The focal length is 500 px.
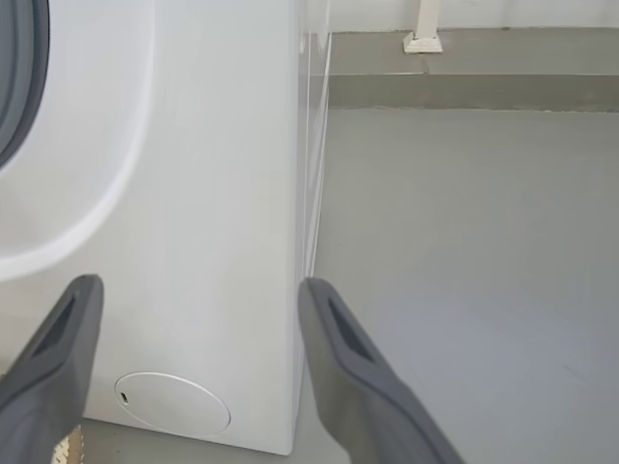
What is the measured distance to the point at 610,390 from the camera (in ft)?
1.846

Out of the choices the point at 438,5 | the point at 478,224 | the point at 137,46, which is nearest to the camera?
the point at 137,46

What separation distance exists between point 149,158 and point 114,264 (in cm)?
9.3

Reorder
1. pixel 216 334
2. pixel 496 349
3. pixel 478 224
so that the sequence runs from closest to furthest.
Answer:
pixel 216 334, pixel 496 349, pixel 478 224

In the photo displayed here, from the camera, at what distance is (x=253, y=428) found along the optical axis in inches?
17.07

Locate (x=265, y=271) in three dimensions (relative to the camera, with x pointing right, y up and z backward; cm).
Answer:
(-2.7, -2.4, -30.6)

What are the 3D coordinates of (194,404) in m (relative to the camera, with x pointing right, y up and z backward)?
(-0.096, -0.147, -0.416)

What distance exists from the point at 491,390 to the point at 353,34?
76.1 centimetres

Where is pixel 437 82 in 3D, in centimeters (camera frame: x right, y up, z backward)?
(22.9, 27.7, -97.5)

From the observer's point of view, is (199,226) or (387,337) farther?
(387,337)

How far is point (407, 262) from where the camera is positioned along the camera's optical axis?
0.699 meters

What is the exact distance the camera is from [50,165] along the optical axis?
0.284m

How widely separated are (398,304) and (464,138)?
428 mm

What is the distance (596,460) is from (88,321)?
0.540 m

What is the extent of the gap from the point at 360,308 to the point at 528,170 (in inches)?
16.33

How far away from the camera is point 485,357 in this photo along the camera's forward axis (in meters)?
0.586

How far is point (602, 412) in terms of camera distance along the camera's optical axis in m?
0.542

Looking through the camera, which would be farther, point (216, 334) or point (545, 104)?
point (545, 104)

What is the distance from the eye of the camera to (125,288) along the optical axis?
0.327 m

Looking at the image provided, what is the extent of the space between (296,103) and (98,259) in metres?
0.172

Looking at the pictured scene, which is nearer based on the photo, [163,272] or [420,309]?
[163,272]

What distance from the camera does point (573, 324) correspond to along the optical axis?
2.062 ft

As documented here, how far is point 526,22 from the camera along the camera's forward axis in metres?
1.098
